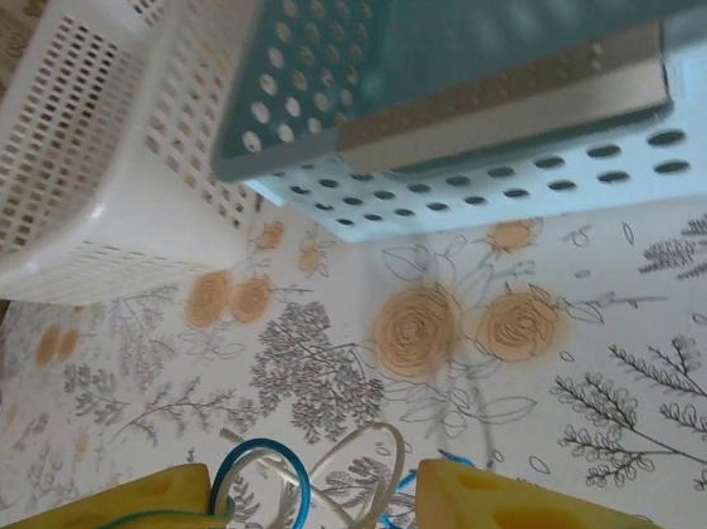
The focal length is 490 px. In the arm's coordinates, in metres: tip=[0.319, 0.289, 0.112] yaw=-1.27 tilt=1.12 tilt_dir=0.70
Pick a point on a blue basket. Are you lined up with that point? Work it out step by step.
Blue basket: pixel (327, 65)
Spot straight below the gripper: (500, 527)
Gap right in the picture ≈ -0.022 m
Gap up in the picture ≈ 0.206 m
Picture right, in the arm's axes = (cos(yaw), sin(yaw)) = (cos(-1.27), sin(-1.27)) = (0.296, -0.955)
Picture up, in the arm's axes = (-sin(yaw), cos(yaw)) = (0.955, 0.296)
Move = gap right × picture right + gap up × picture up = -0.022 × (0.296, -0.955) + 0.206 × (0.955, 0.296) = (0.190, 0.082) m
Goal = tip + move = (0.319, 0.289) + (0.190, 0.082) = (0.509, 0.371) m
Length of the move = √(0.190² + 0.082²) = 0.207 m
Lined up (within 0.02 m)? 0.207 ≥ 0.02, so no
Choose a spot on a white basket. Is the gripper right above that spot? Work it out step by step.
White basket: pixel (93, 201)
Spot straight below the gripper: (500, 527)
Gap right in the picture ≈ -0.094 m
Gap up in the picture ≈ 0.116 m
Picture right, in the arm's axes = (cos(yaw), sin(yaw)) = (cos(-1.27), sin(-1.27)) = (0.296, -0.955)
Picture up, in the arm's axes = (-sin(yaw), cos(yaw)) = (0.955, 0.296)
Move = gap right × picture right + gap up × picture up = -0.094 × (0.296, -0.955) + 0.116 × (0.955, 0.296) = (0.083, 0.124) m
Goal = tip + move = (0.319, 0.289) + (0.083, 0.124) = (0.402, 0.413) m
Length of the move = √(0.083² + 0.124²) = 0.149 m
Lined up (within 0.02 m)? 0.149 ≥ 0.02, so no
